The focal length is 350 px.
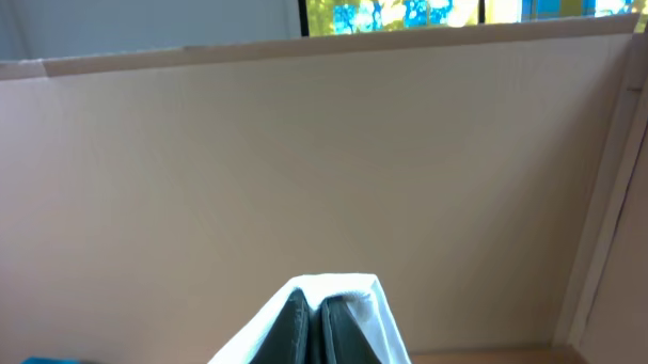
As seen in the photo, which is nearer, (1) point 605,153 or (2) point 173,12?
(1) point 605,153

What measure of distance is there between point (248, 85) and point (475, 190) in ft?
1.625

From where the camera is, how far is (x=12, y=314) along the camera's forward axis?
842 mm

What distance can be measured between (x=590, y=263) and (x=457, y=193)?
35.1 centimetres

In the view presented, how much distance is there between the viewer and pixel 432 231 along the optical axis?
0.745 m

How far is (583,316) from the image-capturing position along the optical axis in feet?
2.655

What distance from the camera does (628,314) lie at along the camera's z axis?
0.693 m

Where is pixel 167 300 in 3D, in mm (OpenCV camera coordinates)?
(-375, 284, 822)

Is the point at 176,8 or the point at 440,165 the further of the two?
the point at 176,8

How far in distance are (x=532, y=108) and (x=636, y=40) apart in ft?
0.635

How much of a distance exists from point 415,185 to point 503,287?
34.2cm

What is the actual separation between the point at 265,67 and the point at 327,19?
204.4cm

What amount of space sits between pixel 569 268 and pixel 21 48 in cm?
333.9

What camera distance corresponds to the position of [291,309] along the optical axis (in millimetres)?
79

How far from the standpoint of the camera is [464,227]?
2.432 ft

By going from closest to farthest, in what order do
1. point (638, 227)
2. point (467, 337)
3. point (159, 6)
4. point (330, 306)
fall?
point (330, 306)
point (638, 227)
point (467, 337)
point (159, 6)

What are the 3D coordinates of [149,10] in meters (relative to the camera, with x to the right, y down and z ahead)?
(-1.176, -1.161, 2.300)

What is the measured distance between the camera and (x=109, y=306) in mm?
831

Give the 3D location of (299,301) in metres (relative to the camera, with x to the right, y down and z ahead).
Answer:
(-0.006, 0.029, 0.083)

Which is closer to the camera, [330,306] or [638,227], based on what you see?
[330,306]

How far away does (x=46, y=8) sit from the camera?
230.9cm

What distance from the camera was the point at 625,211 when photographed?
2.227 ft

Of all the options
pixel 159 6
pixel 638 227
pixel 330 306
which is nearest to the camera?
pixel 330 306
